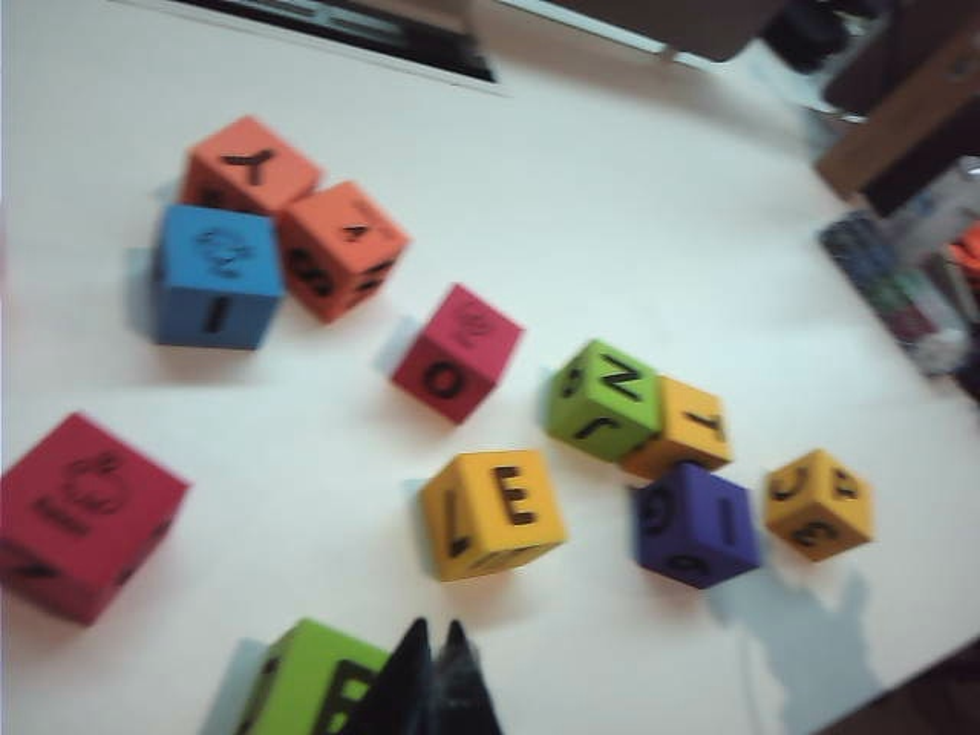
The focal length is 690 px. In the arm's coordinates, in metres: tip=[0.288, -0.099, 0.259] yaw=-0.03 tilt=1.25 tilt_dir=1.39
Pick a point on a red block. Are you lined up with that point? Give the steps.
Red block: at (86, 509)
Spot straight below the gripper: below the image
Offset right in the image: about -0.071 m
Offset up in the image: about 0.088 m
Image right, in the arm's axes = (cos(yaw), sin(yaw)) = (cos(-0.03), sin(-0.03)) = (1.000, -0.030)
Image up, in the arm's axes = (-sin(yaw), cos(yaw)) = (0.030, 1.000)
Move = offset right * image right + offset up * image up = -0.071 * (1.000, -0.030) + 0.088 * (0.030, 1.000) = (-0.068, 0.090) m
Goal = tip + move = (0.288, -0.099) + (-0.068, 0.090) = (0.220, -0.009) m
Distance to move = sqrt((-0.068)^2 + 0.090^2) = 0.113 m
Lined up (within 0.02 m)? 0.113 >= 0.02, so no
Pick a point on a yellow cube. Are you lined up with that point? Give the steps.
Yellow cube: at (492, 506)
Spot straight below the gripper: below the image
Offset right in the image: about 0.089 m
Offset up in the image: about 0.136 m
Image right, in the arm's axes = (cos(yaw), sin(yaw)) = (cos(-0.03), sin(-0.03)) = (1.000, -0.030)
Image up, in the arm's axes = (-sin(yaw), cos(yaw)) = (0.030, 1.000)
Move = offset right * image right + offset up * image up = 0.089 * (1.000, -0.030) + 0.136 * (0.030, 1.000) = (0.093, 0.133) m
Goal = tip + move = (0.288, -0.099) + (0.093, 0.133) = (0.381, 0.034) m
Distance to move = sqrt(0.093^2 + 0.133^2) = 0.162 m
Lined up (within 0.02 m)? 0.162 >= 0.02, so no
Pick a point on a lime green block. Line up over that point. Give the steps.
Lime green block: at (604, 405)
Spot straight below the gripper: below the image
Offset right in the image: about 0.159 m
Offset up in the image: about 0.223 m
Image right, in the arm's axes = (cos(yaw), sin(yaw)) = (cos(-0.03), sin(-0.03)) = (1.000, -0.030)
Image up, in the arm's axes = (-sin(yaw), cos(yaw)) = (0.030, 1.000)
Move = offset right * image right + offset up * image up = 0.159 * (1.000, -0.030) + 0.223 * (0.030, 1.000) = (0.166, 0.218) m
Goal = tip + move = (0.288, -0.099) + (0.166, 0.218) = (0.454, 0.119) m
Distance to move = sqrt(0.166^2 + 0.218^2) = 0.274 m
Already lined up (within 0.02 m)? 0.274 >= 0.02, so no
